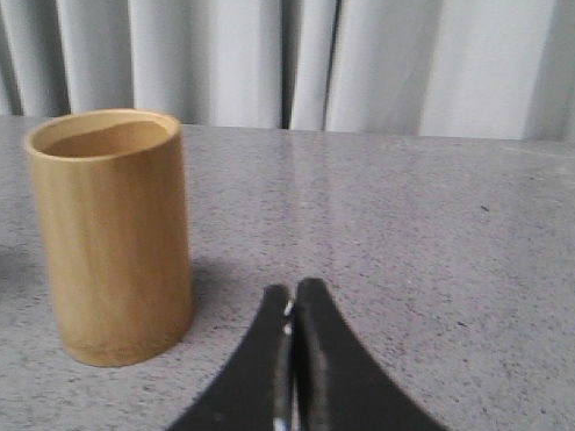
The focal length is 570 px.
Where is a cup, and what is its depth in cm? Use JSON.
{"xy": [107, 167], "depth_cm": 27.5}
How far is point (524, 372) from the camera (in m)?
0.324
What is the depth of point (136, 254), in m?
0.297
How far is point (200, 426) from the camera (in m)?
0.067
